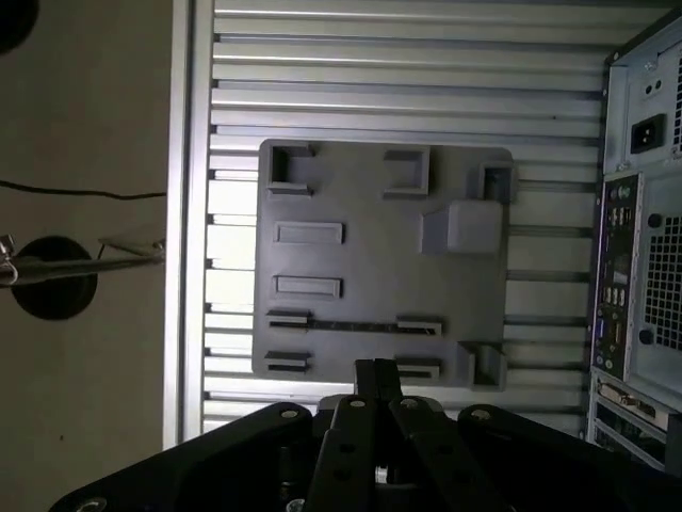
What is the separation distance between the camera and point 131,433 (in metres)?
1.150

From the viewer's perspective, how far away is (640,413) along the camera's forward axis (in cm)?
29.5

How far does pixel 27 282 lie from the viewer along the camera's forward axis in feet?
1.555

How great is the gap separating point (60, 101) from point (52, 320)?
601mm

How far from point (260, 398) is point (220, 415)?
0.040 m

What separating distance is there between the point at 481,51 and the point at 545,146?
0.323ft

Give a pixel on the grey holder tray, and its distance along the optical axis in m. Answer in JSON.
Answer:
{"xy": [373, 268], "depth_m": 0.361}

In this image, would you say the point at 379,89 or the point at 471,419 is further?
the point at 379,89

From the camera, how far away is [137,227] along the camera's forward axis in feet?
3.780

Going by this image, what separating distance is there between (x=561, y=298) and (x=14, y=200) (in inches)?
54.29

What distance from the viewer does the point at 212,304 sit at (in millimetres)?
378

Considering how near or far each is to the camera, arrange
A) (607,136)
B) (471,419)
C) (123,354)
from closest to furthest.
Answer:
(471,419) → (607,136) → (123,354)

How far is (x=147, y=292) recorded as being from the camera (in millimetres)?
1131

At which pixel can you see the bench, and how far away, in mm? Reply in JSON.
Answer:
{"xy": [405, 64], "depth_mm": 362}

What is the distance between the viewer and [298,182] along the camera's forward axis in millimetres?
360

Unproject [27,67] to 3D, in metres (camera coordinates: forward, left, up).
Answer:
(1.145, 0.864, 0.529)

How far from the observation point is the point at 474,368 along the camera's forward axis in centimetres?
35.6

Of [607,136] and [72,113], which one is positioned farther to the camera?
[72,113]

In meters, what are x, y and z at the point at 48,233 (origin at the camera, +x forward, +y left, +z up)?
(1.163, 0.818, 0.077)
